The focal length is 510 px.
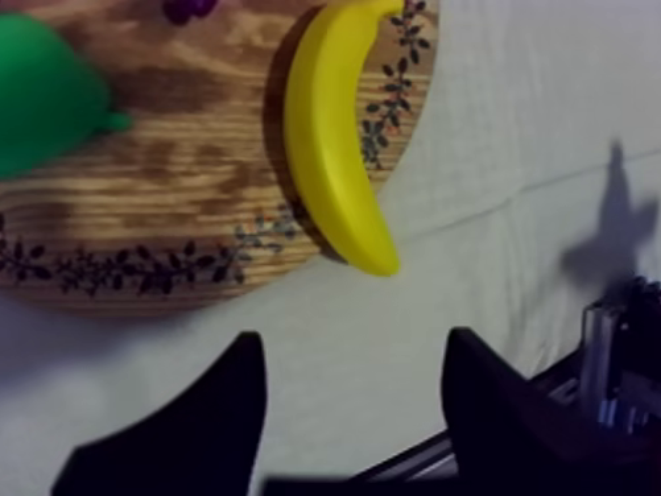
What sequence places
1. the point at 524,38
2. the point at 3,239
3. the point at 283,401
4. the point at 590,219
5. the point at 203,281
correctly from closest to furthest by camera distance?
1. the point at 3,239
2. the point at 203,281
3. the point at 283,401
4. the point at 524,38
5. the point at 590,219

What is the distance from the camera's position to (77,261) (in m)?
0.234

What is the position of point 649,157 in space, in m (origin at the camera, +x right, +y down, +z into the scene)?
(0.321, -0.092, 0.437)

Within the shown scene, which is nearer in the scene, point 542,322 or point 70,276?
point 70,276

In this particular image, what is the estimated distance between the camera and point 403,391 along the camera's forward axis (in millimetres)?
338

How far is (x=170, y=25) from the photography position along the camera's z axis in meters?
0.239

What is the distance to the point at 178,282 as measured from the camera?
0.258 m

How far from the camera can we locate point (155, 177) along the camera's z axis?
25.1cm

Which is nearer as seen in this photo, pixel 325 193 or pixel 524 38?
pixel 325 193

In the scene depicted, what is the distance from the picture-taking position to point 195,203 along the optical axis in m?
0.260

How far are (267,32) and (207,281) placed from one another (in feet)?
0.456

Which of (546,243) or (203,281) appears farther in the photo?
(546,243)

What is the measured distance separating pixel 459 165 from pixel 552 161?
9.6cm

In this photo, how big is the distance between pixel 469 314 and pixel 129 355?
22.9cm

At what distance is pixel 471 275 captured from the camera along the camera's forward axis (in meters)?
0.348

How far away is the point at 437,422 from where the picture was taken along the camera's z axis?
1.174 ft

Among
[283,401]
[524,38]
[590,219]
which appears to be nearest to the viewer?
[283,401]

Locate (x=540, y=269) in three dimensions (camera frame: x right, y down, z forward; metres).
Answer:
(0.165, 0.017, 0.379)

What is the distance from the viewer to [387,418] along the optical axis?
0.336m

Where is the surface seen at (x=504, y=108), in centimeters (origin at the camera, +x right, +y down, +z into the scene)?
(12.4, -10.0, 34.2)

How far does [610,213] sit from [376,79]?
0.270m

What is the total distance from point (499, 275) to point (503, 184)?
6.7 cm

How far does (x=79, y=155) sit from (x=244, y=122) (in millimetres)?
90
